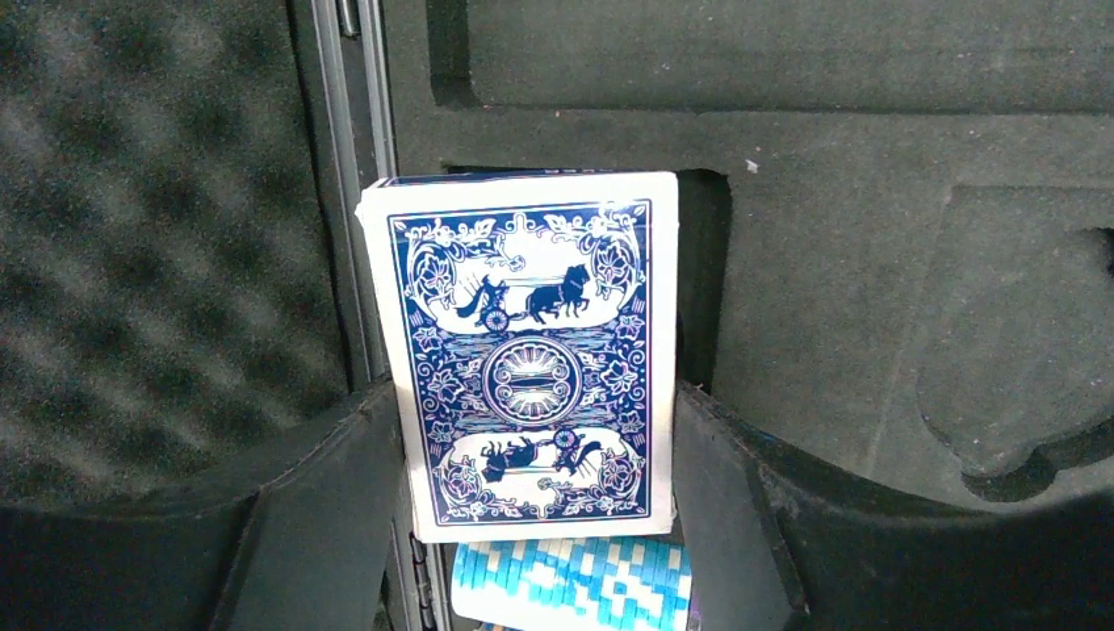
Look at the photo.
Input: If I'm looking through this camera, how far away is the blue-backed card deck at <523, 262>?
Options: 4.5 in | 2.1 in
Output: 4.5 in
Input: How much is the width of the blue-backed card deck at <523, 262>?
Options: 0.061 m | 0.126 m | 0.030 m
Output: 0.061 m
